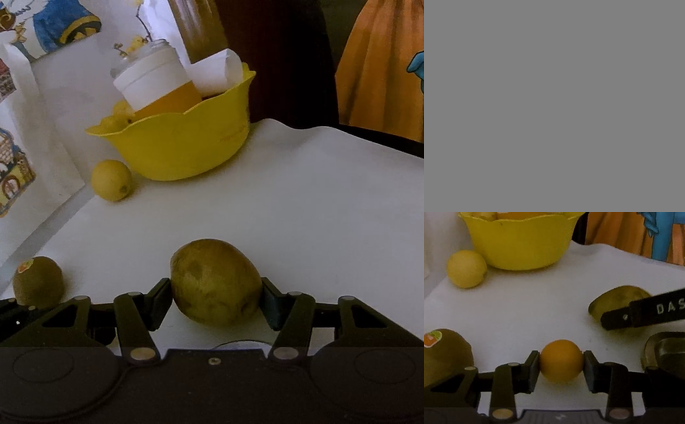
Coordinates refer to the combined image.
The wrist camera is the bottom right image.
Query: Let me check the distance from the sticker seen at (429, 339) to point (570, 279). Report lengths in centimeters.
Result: 22.5cm
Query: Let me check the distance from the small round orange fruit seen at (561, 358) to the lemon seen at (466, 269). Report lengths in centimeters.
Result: 19.3cm
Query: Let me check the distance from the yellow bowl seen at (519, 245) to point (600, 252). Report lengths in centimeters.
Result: 20.3cm
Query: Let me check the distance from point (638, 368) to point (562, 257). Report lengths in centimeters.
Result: 25.4cm
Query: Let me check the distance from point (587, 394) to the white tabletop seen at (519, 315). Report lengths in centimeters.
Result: 12.4cm
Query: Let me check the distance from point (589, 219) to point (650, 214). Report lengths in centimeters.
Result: 20.7cm
